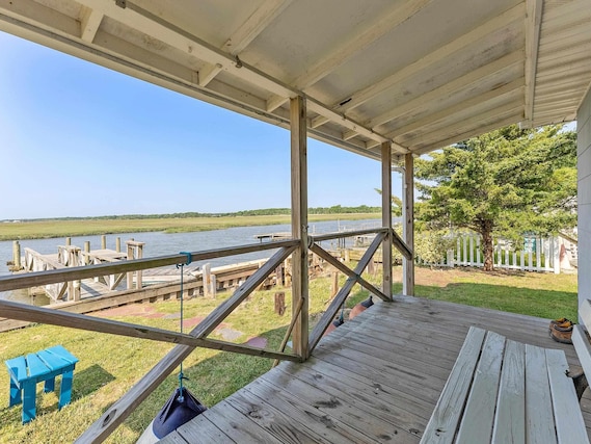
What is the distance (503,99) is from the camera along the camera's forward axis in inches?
109

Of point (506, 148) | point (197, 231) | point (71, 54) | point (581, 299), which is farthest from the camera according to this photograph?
point (197, 231)

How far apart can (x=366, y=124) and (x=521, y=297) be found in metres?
4.38

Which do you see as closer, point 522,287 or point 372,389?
point 372,389

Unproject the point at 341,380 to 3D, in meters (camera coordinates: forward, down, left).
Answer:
(1.94, 1.10, -0.32)

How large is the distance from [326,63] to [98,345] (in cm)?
508

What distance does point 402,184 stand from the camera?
468cm

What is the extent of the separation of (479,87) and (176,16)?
246 centimetres

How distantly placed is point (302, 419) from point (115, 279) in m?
6.24

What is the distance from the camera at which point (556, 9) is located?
1589mm

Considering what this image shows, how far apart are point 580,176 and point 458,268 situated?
180 inches

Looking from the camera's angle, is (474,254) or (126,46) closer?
(126,46)

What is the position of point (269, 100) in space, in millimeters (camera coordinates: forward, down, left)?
(2253, -984, 213)

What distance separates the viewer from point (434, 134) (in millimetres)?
3520

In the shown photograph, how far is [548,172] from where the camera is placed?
21.4 ft

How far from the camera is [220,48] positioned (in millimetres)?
1528

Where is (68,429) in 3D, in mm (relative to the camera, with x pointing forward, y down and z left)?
(2428, 1842, 2017)

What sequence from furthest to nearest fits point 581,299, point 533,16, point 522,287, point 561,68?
point 522,287
point 581,299
point 561,68
point 533,16

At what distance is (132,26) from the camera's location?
1222 mm

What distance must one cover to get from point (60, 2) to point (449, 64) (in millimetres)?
2312

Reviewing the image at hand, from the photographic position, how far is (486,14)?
1580 millimetres

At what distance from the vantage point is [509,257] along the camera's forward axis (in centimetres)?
695

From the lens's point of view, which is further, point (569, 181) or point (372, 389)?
point (569, 181)
